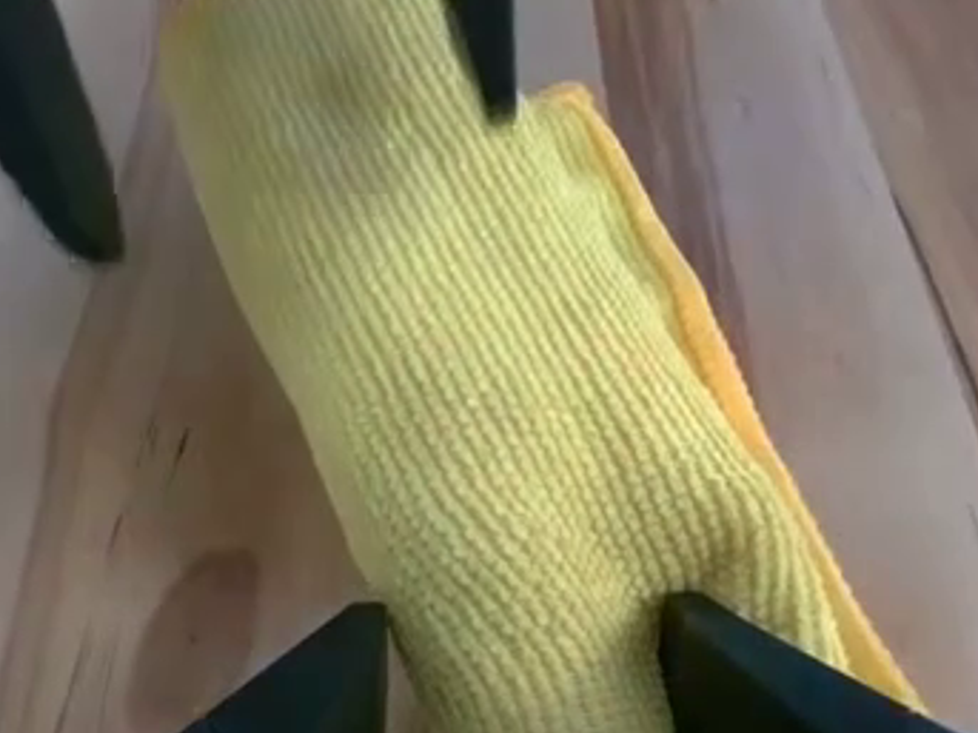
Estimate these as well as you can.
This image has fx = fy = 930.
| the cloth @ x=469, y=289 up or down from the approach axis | Up. |
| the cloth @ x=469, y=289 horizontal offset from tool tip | Left 0.008 meters. |
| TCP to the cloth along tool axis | 0.027 meters. |
